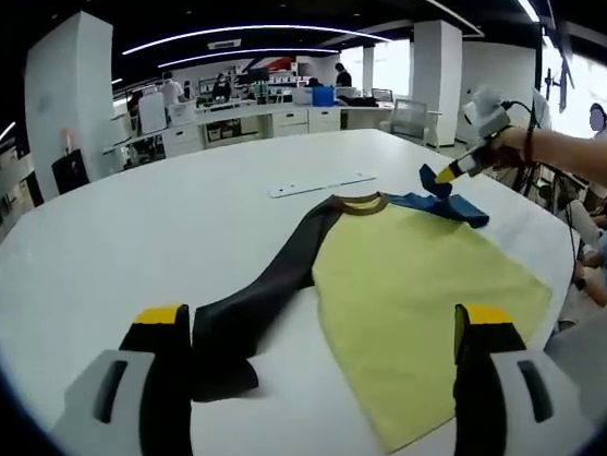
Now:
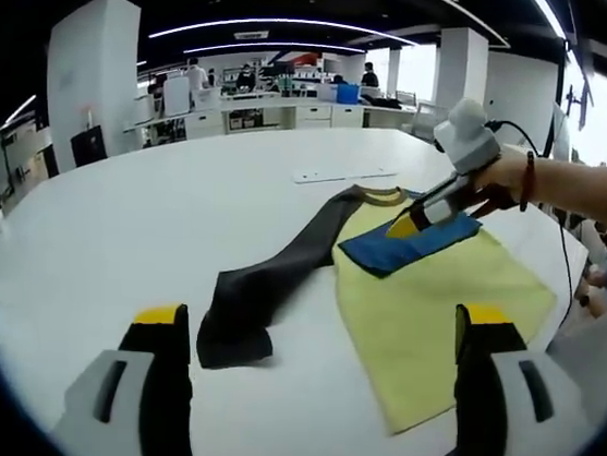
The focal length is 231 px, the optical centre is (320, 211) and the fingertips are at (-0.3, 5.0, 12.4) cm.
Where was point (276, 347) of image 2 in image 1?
[261, 378]
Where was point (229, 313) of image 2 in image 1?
[211, 349]
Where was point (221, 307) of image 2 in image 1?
[202, 344]
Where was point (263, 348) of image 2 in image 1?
[248, 380]
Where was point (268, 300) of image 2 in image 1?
[251, 330]
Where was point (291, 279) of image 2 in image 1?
[272, 305]
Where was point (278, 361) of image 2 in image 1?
[265, 392]
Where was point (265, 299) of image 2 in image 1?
[248, 329]
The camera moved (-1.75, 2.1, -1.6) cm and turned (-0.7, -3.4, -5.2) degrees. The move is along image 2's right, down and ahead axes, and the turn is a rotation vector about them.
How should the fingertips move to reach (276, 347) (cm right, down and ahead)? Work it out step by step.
Match in image 1: (261, 378)
Lens distortion: too large to triangulate
Depth by eye ≈ 21.4 cm
Right of the camera ≈ -4.7 cm
Down from the camera ≈ 14.5 cm
From the fingertips = (right, down, depth) − fingertips = (-4.7, 14.5, 21.4) − (-0.3, 5.0, 12.4) = (-4.4, 9.5, 9.0) cm
Would closing now pinch that exact spot? no
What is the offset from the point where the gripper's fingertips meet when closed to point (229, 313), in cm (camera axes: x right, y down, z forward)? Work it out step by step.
Match in image 1: (211, 349)
Lens distortion: too large to triangulate
Depth by eye ≈ 20.8 cm
Right of the camera ≈ -9.3 cm
Down from the camera ≈ 10.5 cm
From the fingertips = (right, down, depth) − fingertips = (-9.3, 10.5, 20.8) − (-0.3, 5.0, 12.4) = (-9.0, 5.5, 8.4) cm
Would closing now pinch that exact spot? no
